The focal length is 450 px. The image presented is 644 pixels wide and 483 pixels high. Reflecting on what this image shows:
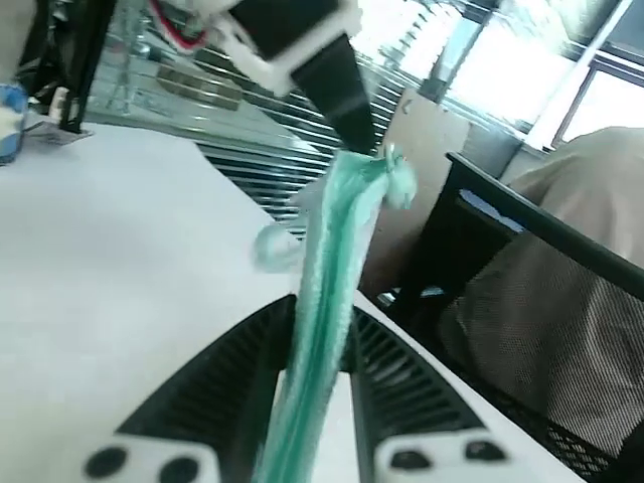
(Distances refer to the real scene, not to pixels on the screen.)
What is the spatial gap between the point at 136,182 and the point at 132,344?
0.696 feet

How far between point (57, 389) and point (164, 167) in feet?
1.002

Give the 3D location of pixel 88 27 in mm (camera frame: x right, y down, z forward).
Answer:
(-235, -206, 437)

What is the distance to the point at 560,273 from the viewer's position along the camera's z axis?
0.641 metres

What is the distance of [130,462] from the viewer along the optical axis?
71mm

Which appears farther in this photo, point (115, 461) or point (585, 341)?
point (585, 341)

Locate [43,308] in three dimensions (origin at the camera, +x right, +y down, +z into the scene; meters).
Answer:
(-0.182, 0.042, 0.287)

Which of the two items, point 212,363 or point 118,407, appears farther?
point 118,407

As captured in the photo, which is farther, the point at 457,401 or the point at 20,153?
the point at 20,153

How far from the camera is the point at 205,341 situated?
324mm

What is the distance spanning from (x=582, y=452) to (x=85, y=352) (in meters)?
0.676

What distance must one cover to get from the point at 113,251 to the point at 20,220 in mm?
67

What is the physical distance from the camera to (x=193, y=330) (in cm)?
32.8

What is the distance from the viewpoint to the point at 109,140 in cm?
49.9

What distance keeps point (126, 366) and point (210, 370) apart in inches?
8.42

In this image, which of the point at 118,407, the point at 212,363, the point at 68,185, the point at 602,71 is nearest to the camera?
the point at 212,363

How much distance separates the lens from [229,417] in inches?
3.40

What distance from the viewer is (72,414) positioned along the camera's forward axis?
0.242 meters

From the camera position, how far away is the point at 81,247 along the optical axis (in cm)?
34.6

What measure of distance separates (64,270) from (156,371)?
0.105 meters

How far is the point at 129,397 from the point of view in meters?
0.264

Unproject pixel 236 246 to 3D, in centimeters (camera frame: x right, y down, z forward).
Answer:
(-9.3, 0.4, 44.0)

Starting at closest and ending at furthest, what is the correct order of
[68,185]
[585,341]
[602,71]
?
[68,185] < [585,341] < [602,71]
